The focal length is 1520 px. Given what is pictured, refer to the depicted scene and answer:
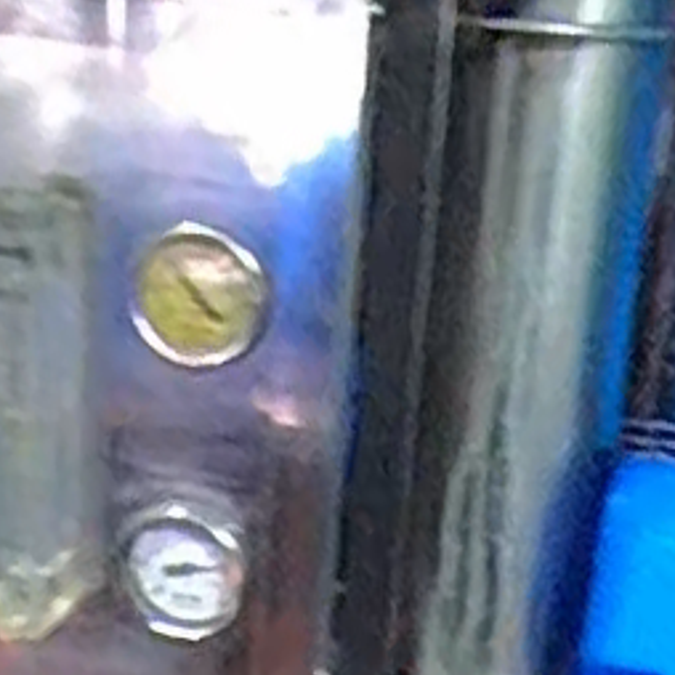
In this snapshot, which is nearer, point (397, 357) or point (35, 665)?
point (35, 665)

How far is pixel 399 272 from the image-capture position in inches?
33.79

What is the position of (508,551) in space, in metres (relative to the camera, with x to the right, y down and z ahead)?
(0.102, 0.127, 0.899)

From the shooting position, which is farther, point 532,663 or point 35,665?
point 532,663

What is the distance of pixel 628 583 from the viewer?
2.858ft

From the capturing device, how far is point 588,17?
0.850 meters

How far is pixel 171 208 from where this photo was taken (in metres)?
0.745

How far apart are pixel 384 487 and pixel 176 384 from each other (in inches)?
7.77

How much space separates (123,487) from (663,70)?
15.54 inches

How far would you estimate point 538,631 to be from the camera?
0.936m

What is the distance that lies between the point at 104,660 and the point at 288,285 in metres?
0.221

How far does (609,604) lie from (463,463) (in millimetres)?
119

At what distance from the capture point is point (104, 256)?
2.384 ft

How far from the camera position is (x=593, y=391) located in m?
0.920

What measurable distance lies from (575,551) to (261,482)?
0.985 ft

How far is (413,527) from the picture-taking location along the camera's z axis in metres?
0.924

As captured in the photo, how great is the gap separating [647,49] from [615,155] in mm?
61

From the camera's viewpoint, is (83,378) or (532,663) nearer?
(83,378)

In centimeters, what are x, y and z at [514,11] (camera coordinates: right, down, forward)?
(9.5, -17.2, 83.4)

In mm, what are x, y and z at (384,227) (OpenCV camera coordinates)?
(26, -60, 852)

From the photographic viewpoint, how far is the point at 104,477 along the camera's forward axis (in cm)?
76.3
